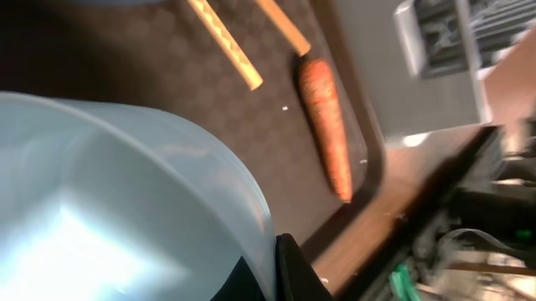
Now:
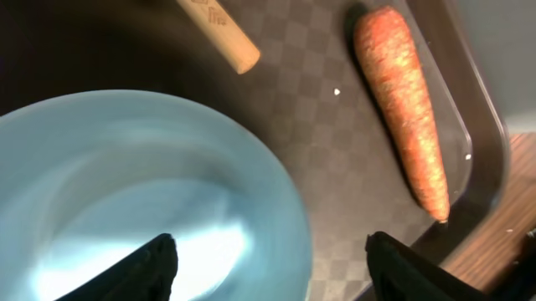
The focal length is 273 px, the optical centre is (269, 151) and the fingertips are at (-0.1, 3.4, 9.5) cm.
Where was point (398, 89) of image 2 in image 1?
[323, 110]
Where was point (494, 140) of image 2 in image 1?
[379, 151]
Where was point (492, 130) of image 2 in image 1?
[378, 144]
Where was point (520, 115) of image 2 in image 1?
[393, 136]
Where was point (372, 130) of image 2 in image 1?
[306, 136]
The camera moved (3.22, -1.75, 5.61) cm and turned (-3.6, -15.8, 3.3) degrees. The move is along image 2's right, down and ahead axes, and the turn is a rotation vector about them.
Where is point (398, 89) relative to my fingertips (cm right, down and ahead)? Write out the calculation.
Match in image 1: (323, 110)
Lens distortion: small
Without the rotation = (323, 110) rotated by (3.6, 15.8, -3.3) degrees = (406, 81)
Disparity in x = 406 - 398 = 8 px, too small to triangulate
Depth by eye ~ 13.8 cm
Right of the camera = (x - centre x) * depth / focal length = (398 - 269) * 13.8 / 273 = 6.5 cm
Down from the camera = (y - centre y) * depth / focal length = (89 - 151) * 13.8 / 273 = -3.1 cm
Offset = (right, down, depth) - fingertips = (6.5, -3.1, 13.8) - (-0.1, 3.4, 9.5) = (6.6, -6.5, 4.3) cm
Would the fingertips close on that exact spot? no
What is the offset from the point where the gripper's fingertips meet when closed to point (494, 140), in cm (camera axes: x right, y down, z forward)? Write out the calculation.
Match in image 1: (379, 151)
Lens distortion: small
Without the rotation = (379, 151) rotated by (3.6, 15.8, -3.3) degrees = (480, 122)
Disparity in y = 122 - 140 = -18 px
Pixels from centre = 122 - 151 = -29 px
Depth = (focal length * move down - pixels from centre * move ahead) / disparity = (273 * (-1.75) - (-29) * 5.61) / (-18) = (-477.75 - (-162.69)) / (-18) = -315.06 / (-18) = 17.5 cm
Right of the camera ~ 14.6 cm
Down from the camera ~ -0.7 cm
Offset = (right, down, depth) - fingertips = (14.6, -0.7, 17.5) - (-0.1, 3.4, 9.5) = (14.7, -4.1, 8.0) cm
Would the fingertips close on that exact spot? no
